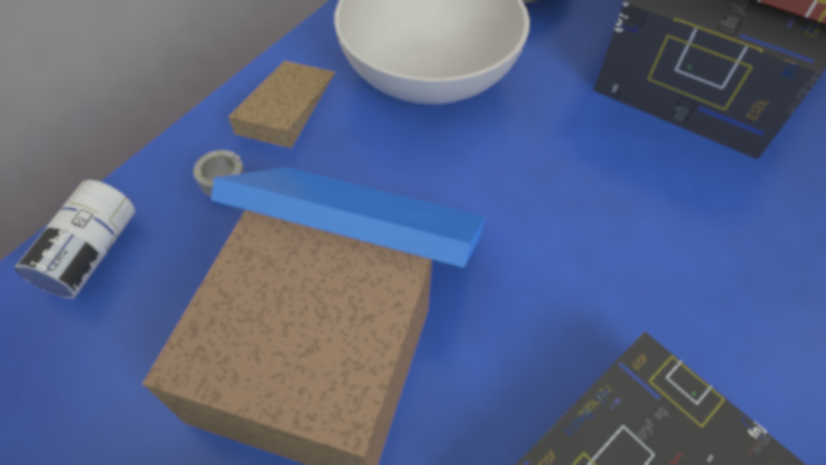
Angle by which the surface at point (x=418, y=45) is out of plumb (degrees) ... 87
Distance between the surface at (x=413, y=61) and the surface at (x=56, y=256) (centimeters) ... 27
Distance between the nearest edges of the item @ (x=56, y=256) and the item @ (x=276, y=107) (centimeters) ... 9
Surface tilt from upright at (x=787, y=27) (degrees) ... 90
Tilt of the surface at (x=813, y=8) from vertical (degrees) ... 21
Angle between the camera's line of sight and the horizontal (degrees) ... 55
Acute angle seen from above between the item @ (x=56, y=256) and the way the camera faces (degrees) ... 15
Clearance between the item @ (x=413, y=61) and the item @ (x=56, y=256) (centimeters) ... 17
